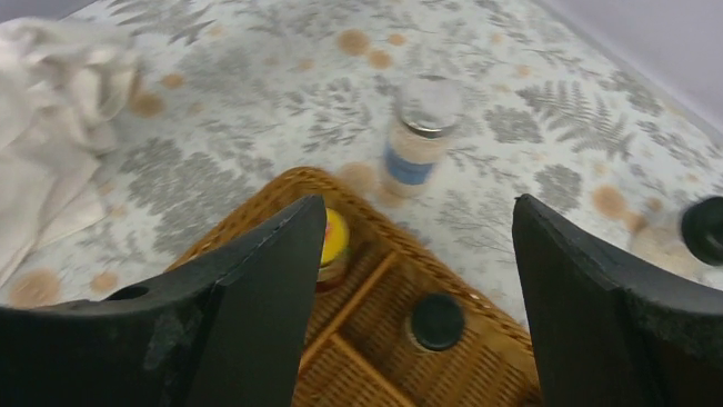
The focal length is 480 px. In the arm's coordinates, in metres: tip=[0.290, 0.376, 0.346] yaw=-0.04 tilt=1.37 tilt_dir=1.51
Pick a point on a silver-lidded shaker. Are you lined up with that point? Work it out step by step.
Silver-lidded shaker: pixel (421, 135)
Going straight down, the gripper lands at: (367, 337)
Error right in the picture ≈ 0.030 m
Error up in the picture ≈ 0.138 m
Picture right, in the arm's axes = (cos(yaw), sin(yaw)) = (cos(-0.04), sin(-0.04)) = (0.999, -0.040)
Picture up, in the arm's axes = (-sin(yaw), cos(yaw)) = (0.040, 0.999)
Move = error right × picture right + error up × picture up = 0.030 × (0.999, -0.040) + 0.138 × (0.040, 0.999) = (0.035, 0.137) m
New position = tip + move = (0.290, 0.376) + (0.035, 0.137) = (0.325, 0.513) m
Distance to move = √(0.035² + 0.137²) = 0.141 m
Lined up (within 0.02 m)? 0.141 ≥ 0.02, so no
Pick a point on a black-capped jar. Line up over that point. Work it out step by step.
Black-capped jar: pixel (435, 321)
Going straight down, the gripper lands at: (367, 337)
Error right in the picture ≈ 0.045 m
Error up in the picture ≈ -0.001 m
Picture right, in the arm's axes = (cos(yaw), sin(yaw)) = (cos(-0.04), sin(-0.04)) = (0.999, -0.040)
Picture up, in the arm's axes = (-sin(yaw), cos(yaw)) = (0.040, 0.999)
Move = error right × picture right + error up × picture up = 0.045 × (0.999, -0.040) + (-0.001) × (0.040, 0.999) = (0.045, -0.003) m
New position = tip + move = (0.290, 0.376) + (0.045, -0.003) = (0.335, 0.373) m
Distance to move = √(0.045² + (-0.003)²) = 0.045 m
Already lined up (within 0.02 m)? 0.045 ≥ 0.02, so no
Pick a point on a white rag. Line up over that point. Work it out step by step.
White rag: pixel (21, 119)
Going straight down, the gripper lands at: (367, 337)
Error right in the picture ≈ -0.319 m
Error up in the picture ≈ 0.165 m
Picture right, in the arm's axes = (cos(yaw), sin(yaw)) = (cos(-0.04), sin(-0.04)) = (0.999, -0.040)
Picture up, in the arm's axes = (-sin(yaw), cos(yaw)) = (0.040, 0.999)
Move = error right × picture right + error up × picture up = -0.319 × (0.999, -0.040) + 0.165 × (0.040, 0.999) = (-0.312, 0.178) m
New position = tip + move = (0.290, 0.376) + (-0.312, 0.178) = (-0.022, 0.554) m
Distance to move = √((-0.312)² + 0.178²) = 0.359 m
Already lined up (within 0.02 m)? 0.359 ≥ 0.02, so no
